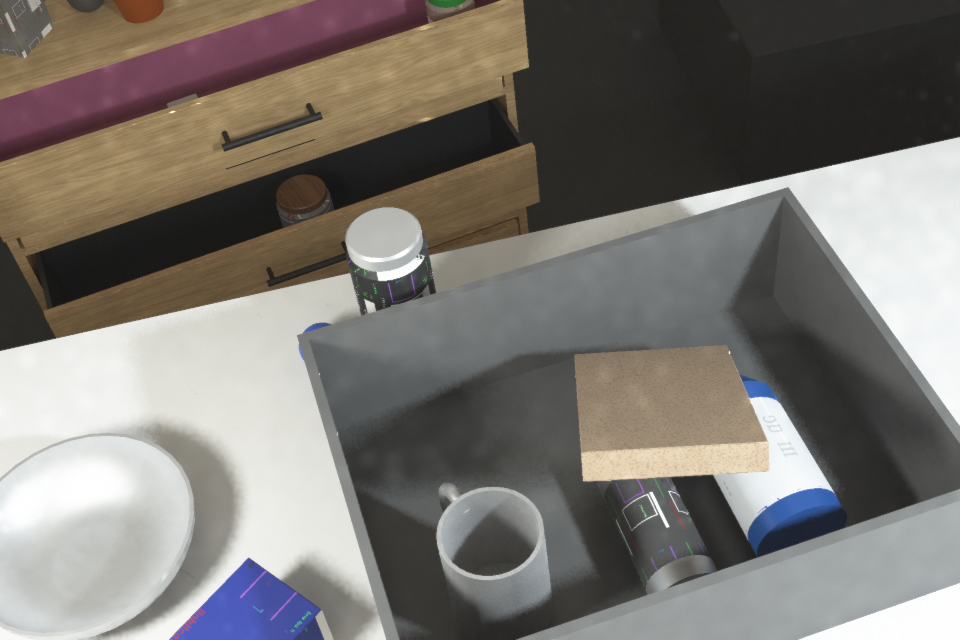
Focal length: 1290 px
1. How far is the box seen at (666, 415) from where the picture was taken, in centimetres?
about 85.2 cm
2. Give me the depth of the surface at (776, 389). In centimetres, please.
about 103.1 cm
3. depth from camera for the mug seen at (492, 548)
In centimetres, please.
about 93.2 cm
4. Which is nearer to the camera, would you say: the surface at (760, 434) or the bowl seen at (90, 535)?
the surface at (760, 434)
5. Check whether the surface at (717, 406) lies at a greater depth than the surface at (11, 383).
no
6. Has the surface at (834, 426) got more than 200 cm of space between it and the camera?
no
